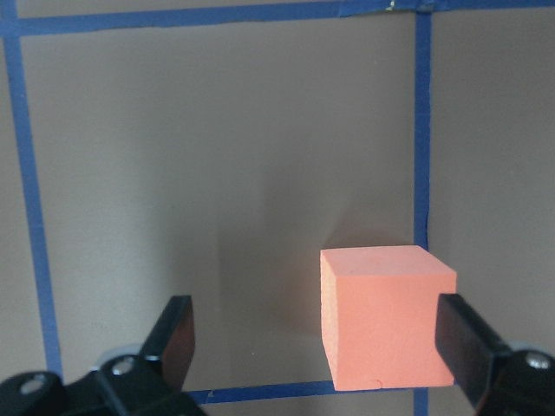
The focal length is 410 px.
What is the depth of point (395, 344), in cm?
20.5
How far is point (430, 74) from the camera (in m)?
0.24
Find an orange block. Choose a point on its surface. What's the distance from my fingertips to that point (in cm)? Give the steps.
Where the fingertips would meet: at (313, 304), depth ≈ 15.9 cm
Orange block: at (380, 290), depth ≈ 20.1 cm
Forward = object depth - fingertip depth = 20.1 - 15.9 = 4.2 cm
Right of the fingertips ≈ 3.6 cm
Down from the fingertips ≈ 0.3 cm
Straight-line distance = √(forward² + right² + down²) = √(4.2² + 3.6² + 0.3²) = 5.5 cm
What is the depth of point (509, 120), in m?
0.25
